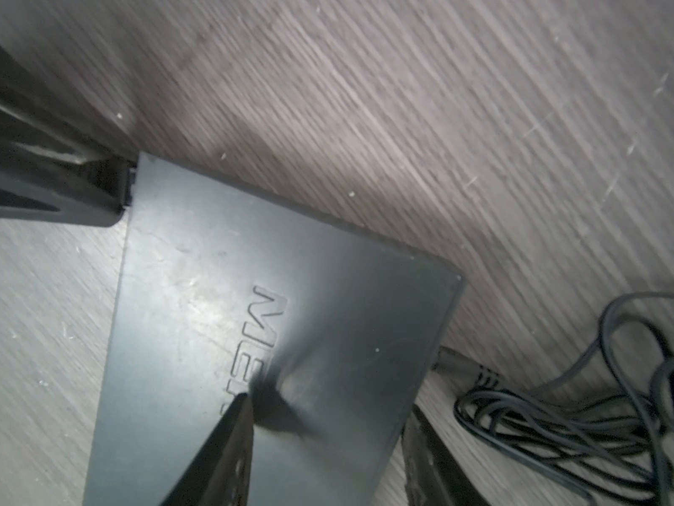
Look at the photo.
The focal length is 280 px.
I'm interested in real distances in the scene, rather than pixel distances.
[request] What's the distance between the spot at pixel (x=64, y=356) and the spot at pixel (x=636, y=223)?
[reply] 9.4 inches
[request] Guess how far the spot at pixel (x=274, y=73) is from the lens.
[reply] 3.9 inches
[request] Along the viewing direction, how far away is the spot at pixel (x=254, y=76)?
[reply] 4.0 inches
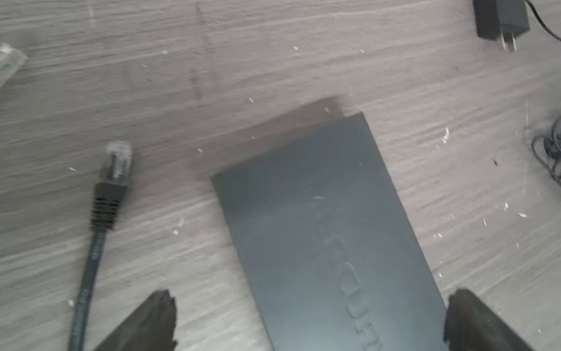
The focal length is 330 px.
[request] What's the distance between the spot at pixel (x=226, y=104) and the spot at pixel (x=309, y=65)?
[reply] 2.6 inches
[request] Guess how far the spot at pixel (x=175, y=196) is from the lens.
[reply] 8.0 inches
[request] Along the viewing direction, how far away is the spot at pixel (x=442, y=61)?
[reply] 10.3 inches
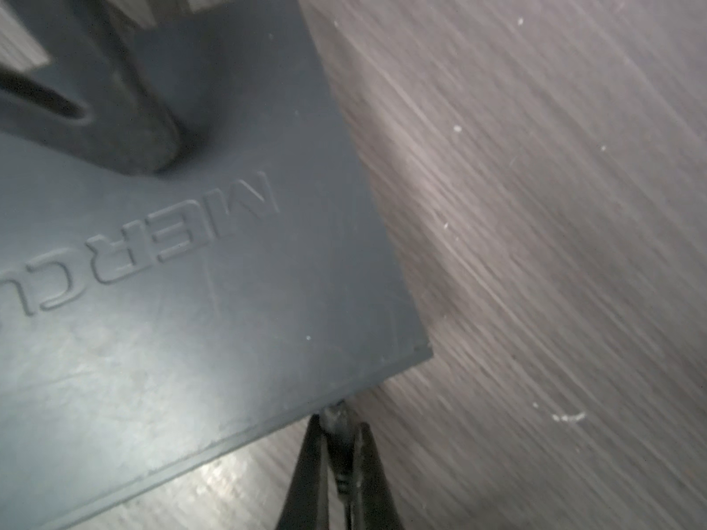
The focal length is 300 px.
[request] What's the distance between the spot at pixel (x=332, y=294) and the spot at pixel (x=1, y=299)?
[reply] 3.4 inches
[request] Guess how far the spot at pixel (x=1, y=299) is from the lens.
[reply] 3.1 inches
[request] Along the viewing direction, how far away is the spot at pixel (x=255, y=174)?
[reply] 3.3 inches
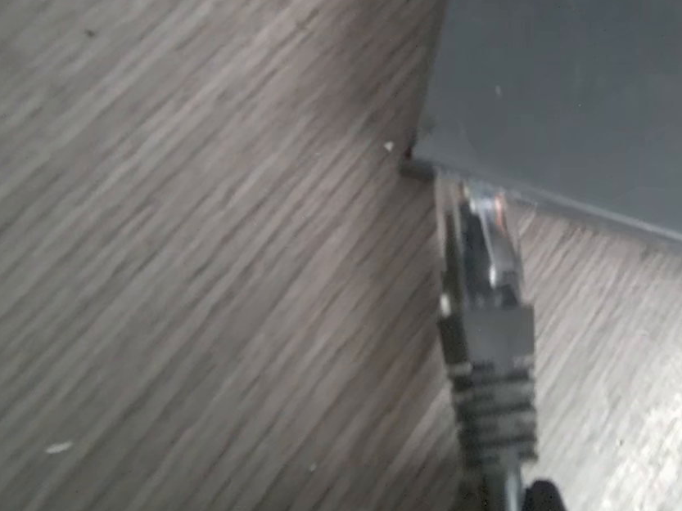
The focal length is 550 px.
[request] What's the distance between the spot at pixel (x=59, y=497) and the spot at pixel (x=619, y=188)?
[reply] 3.9 inches
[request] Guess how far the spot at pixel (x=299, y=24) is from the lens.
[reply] 4.1 inches
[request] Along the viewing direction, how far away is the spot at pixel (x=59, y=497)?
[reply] 3.9 inches
